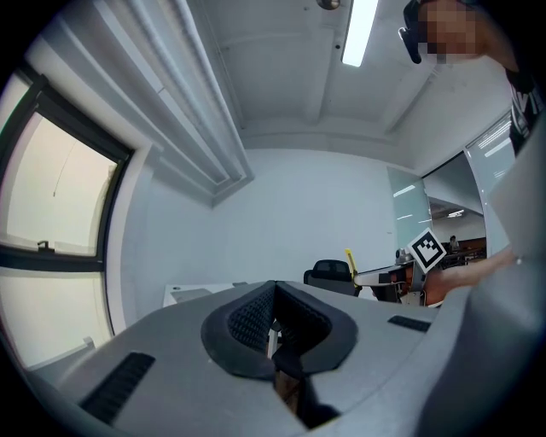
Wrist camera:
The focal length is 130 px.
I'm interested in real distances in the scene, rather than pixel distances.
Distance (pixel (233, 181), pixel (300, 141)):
1.24 meters
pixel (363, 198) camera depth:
1.47 meters
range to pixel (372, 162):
1.58 meters
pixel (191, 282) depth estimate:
1.16 meters
